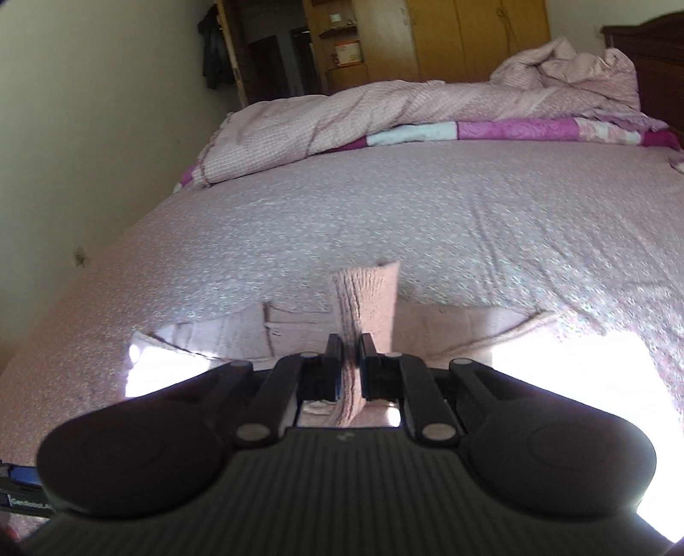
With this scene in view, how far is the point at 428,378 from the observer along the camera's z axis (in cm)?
8.1

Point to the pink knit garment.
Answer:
(449, 328)

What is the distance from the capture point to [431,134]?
89.4cm

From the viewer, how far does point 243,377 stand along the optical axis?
81 millimetres

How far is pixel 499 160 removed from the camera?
0.645 meters

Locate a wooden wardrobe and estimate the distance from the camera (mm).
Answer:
(469,39), 1948 mm

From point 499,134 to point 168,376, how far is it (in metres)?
0.989

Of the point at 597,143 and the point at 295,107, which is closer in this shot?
the point at 597,143

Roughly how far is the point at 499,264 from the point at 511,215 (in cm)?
13.7

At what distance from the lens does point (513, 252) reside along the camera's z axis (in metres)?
0.357

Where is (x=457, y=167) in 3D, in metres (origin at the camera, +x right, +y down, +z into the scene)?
(0.246, -0.228, 0.651)

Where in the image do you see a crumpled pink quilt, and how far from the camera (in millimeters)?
(384,111), 902 millimeters

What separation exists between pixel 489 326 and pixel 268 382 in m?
0.246

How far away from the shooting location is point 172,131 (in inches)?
85.87

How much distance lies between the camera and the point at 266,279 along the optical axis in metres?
0.418

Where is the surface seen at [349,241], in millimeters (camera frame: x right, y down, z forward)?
(4, -41, 458)

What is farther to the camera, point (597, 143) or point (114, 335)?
point (597, 143)

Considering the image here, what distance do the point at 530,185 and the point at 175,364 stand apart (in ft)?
2.048

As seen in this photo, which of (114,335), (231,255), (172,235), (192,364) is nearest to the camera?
(192,364)

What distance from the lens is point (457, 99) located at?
0.841m
